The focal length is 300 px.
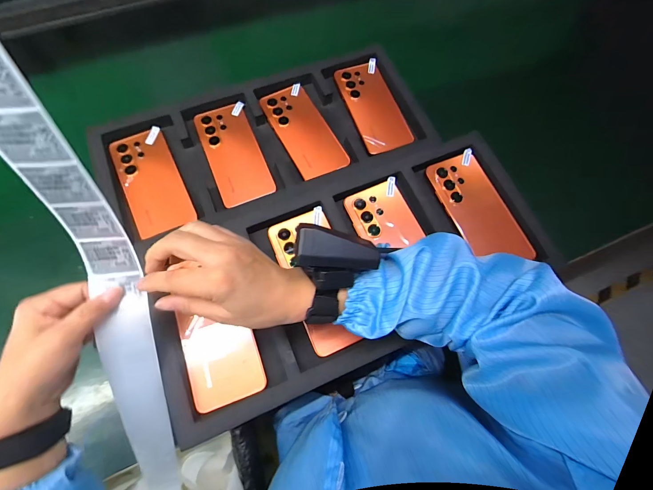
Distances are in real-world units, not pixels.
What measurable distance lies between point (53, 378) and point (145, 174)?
290mm

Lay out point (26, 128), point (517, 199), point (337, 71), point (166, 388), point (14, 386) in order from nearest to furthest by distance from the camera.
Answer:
point (26, 128) < point (14, 386) < point (166, 388) < point (517, 199) < point (337, 71)

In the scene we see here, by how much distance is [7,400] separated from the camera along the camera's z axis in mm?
222

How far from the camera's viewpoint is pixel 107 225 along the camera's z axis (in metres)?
0.251

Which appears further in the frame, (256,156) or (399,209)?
(256,156)

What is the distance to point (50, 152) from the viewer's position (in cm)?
20.0

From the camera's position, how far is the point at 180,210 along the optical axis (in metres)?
0.422

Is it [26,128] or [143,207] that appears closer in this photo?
[26,128]

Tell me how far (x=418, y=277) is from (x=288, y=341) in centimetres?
16.4

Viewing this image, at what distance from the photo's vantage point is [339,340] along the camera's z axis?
34.5cm

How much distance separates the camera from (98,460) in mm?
382

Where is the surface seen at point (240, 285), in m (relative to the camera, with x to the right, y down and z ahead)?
(-0.066, 0.031, 0.234)

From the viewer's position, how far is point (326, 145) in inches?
18.31

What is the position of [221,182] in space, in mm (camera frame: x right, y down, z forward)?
(-153, -91, 440)

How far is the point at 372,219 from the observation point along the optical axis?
15.61 inches

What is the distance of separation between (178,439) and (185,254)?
8.47 inches

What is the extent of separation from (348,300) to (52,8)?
2.790ft

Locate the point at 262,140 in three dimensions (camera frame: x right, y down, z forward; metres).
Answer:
(-0.097, -0.160, 0.465)

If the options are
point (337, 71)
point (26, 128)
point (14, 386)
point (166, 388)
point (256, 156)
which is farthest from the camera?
point (337, 71)

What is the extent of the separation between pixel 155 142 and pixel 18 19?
0.471 m

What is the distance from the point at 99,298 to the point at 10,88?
0.536 ft

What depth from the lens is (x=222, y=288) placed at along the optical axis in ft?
0.737
